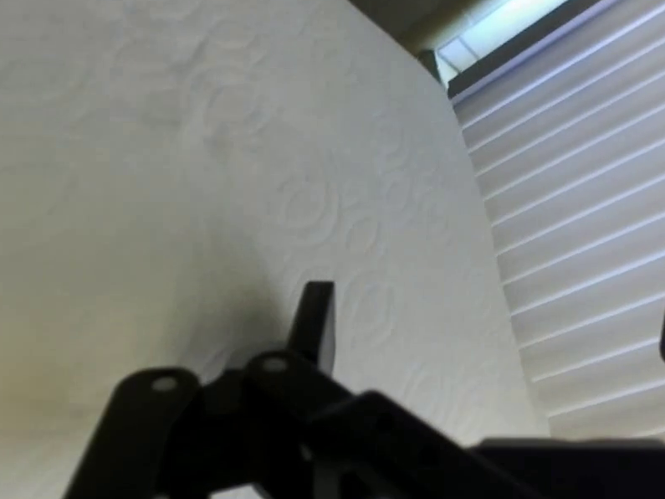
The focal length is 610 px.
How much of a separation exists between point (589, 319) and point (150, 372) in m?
0.284

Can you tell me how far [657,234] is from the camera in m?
0.323

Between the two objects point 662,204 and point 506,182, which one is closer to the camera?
point 662,204

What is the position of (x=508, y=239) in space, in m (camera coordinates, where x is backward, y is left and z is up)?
(-0.390, -0.114, 0.006)

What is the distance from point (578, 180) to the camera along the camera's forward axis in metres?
0.367

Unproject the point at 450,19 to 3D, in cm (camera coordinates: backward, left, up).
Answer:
(-48.3, -9.5, 18.4)

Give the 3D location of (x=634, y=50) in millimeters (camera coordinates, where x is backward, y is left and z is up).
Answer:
(-364, -187, 123)

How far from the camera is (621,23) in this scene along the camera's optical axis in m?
0.374

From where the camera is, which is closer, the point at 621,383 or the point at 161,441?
the point at 161,441

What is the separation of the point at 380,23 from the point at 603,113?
23.8 cm

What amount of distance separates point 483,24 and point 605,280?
24.8 cm

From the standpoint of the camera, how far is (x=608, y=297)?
331 millimetres

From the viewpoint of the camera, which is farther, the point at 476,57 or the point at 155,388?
the point at 476,57

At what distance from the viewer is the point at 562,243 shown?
0.361 meters

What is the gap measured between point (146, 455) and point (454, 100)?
15.80 inches

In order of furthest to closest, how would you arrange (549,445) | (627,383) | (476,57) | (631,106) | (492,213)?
(476,57) → (492,213) → (631,106) → (627,383) → (549,445)

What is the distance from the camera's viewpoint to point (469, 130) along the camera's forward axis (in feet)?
1.439

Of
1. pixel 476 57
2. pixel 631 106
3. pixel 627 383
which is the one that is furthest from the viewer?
pixel 476 57

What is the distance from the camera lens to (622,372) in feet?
1.028

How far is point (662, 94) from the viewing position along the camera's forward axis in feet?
1.130

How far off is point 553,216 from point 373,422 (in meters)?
0.313

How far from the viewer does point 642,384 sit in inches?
11.99

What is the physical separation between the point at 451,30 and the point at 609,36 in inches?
5.62
